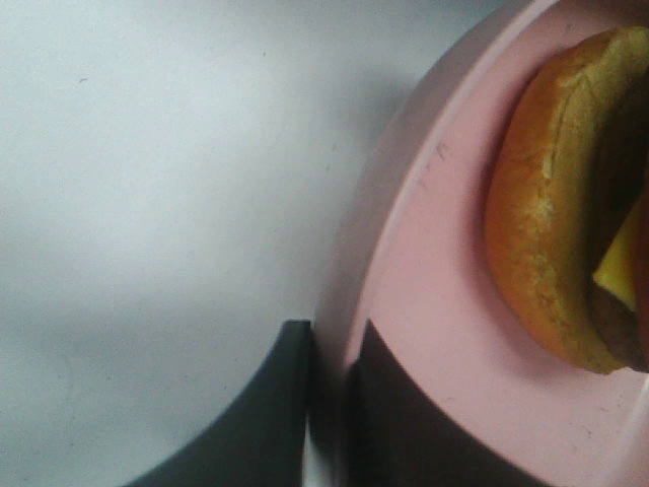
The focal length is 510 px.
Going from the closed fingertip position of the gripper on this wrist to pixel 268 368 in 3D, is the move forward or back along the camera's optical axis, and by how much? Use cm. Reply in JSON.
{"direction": "back", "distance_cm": 2.9}

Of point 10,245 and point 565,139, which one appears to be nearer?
point 565,139

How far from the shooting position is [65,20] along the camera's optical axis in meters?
0.164

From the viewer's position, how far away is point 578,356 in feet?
0.459

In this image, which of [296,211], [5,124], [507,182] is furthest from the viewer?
[296,211]

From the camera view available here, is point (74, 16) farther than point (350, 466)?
Yes

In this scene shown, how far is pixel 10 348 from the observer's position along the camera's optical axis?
178 millimetres

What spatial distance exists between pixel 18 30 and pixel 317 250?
14.5 centimetres

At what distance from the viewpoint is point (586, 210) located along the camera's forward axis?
5.19 inches

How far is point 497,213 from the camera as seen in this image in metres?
0.138

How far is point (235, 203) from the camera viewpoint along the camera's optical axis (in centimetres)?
21.4

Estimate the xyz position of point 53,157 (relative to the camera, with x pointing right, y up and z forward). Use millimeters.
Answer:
(-91, 22, 171)

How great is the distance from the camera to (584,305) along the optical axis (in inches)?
5.32

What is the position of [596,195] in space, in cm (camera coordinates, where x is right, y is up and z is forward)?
(7.1, 0.7, 13.3)

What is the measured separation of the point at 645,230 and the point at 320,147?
5.63 inches

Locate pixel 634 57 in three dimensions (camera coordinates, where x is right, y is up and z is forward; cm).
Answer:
(8.3, 4.4, 13.6)

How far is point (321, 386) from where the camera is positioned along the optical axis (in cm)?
9.7

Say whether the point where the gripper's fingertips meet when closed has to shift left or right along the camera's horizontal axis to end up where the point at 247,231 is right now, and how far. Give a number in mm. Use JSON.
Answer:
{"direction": "left", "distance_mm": 34}

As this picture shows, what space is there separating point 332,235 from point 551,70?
0.134m

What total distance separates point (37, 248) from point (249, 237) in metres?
0.081

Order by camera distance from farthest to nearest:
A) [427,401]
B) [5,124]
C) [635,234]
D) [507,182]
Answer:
1. [5,124]
2. [507,182]
3. [635,234]
4. [427,401]

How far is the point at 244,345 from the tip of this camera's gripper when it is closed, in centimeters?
12.2

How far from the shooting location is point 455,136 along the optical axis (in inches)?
5.38

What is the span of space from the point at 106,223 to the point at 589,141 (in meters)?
0.159

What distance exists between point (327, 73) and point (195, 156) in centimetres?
7.0

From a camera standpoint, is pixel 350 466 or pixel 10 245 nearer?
pixel 350 466

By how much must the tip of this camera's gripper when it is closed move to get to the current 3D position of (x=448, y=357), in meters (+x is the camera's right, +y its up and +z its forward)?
(0.036, -0.007, 0.026)
